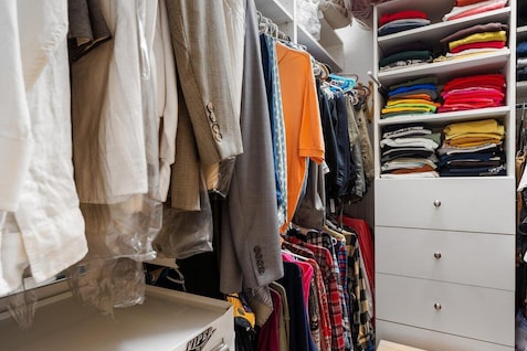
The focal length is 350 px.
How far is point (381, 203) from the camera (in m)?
1.85
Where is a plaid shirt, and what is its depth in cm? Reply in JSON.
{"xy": [334, 306], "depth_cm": 149.0}
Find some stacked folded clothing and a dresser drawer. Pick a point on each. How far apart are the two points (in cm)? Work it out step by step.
Stacked folded clothing: at (476, 3), depth ≈ 166.2 cm
Dresser drawer: at (448, 203), depth ≈ 170.3 cm
Difference across the image ≈ 95.1 cm
Depth difference = 170.3 − 166.2 = 4.1 cm
Total distance = √(difference across the image² + depth difference²) = √(95.1² + 4.1²) = 95.2 cm
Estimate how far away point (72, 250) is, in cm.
60.0
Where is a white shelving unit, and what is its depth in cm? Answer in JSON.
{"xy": [456, 211], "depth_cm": 168.7}
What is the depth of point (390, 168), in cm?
187.4
